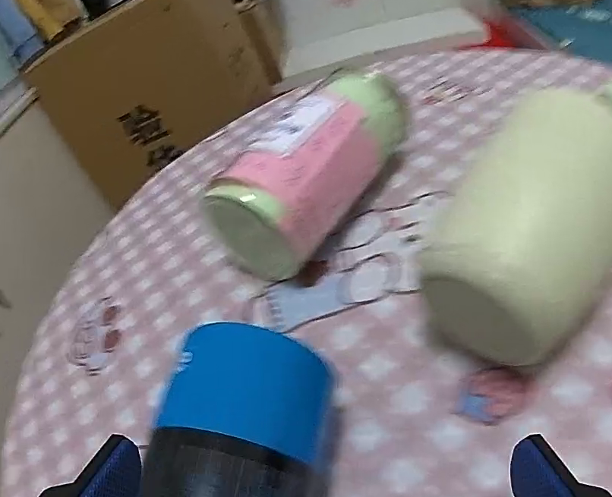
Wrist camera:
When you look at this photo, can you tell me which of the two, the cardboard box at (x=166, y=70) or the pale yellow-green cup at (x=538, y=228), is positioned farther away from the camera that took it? cardboard box
